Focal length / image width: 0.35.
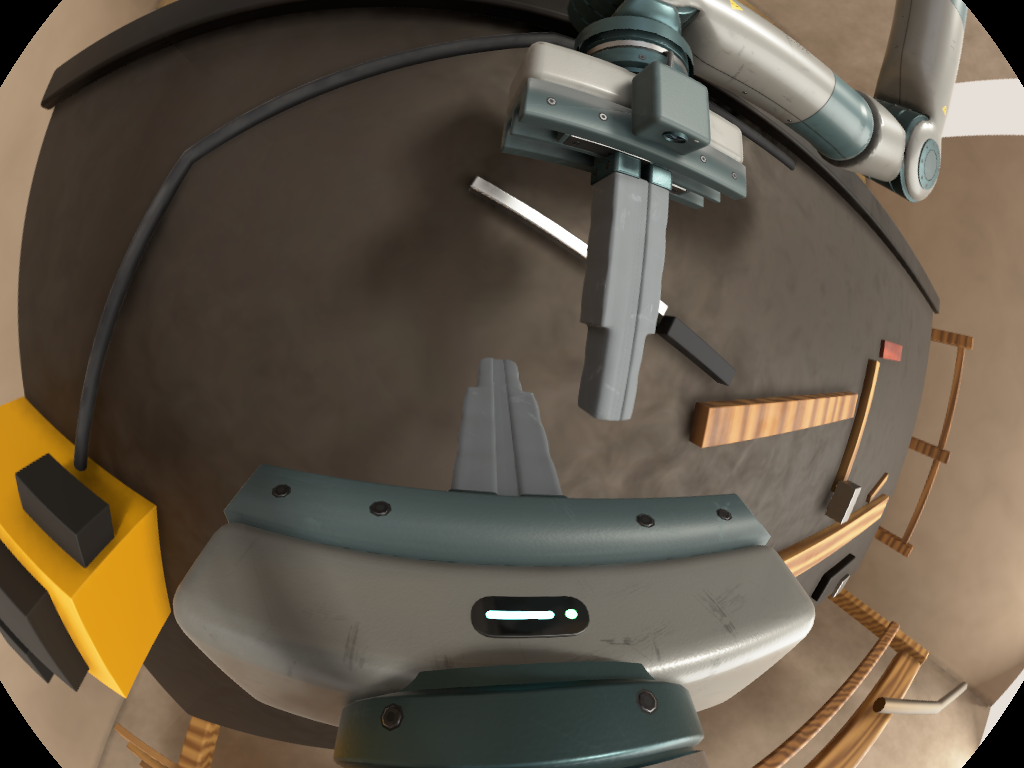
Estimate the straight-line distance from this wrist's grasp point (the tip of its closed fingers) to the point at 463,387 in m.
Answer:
0.11

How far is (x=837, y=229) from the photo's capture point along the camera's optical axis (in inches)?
16.09

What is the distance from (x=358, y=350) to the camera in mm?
285

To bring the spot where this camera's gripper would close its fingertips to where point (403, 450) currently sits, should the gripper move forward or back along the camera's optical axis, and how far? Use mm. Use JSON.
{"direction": "forward", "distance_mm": 106}

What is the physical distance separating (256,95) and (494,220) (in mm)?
280

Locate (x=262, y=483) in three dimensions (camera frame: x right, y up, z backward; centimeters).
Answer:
(-5.7, -2.3, -6.6)

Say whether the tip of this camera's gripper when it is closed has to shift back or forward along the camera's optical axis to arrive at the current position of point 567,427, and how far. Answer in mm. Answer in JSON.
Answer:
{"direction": "forward", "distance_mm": 141}

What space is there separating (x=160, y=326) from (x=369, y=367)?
0.767 ft

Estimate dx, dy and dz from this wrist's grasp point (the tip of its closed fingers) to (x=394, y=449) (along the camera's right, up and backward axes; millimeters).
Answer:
(-98, -64, -104)

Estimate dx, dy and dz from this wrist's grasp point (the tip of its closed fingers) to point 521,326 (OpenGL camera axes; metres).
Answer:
(0.018, 0.048, -0.107)

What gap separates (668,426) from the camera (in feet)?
1.26

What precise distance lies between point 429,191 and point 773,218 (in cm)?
44.7

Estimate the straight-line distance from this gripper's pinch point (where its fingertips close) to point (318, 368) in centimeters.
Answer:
17.4

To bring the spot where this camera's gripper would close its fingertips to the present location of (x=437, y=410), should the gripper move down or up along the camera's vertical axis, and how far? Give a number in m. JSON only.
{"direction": "down", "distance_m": 0.027}

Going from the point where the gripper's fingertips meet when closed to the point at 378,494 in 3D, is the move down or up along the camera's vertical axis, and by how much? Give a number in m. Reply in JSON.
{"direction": "down", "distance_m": 0.028}

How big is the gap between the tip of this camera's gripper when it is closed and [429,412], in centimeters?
12.6

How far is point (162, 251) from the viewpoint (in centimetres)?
20.8

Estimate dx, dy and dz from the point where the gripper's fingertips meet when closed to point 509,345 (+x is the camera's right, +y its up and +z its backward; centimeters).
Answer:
(0.7, 3.1, -10.8)

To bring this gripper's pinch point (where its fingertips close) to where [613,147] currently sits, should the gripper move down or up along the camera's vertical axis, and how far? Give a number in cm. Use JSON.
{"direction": "up", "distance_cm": 10.5}

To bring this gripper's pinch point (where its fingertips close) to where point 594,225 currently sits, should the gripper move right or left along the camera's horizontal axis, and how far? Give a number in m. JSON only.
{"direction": "right", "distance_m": 0.050}
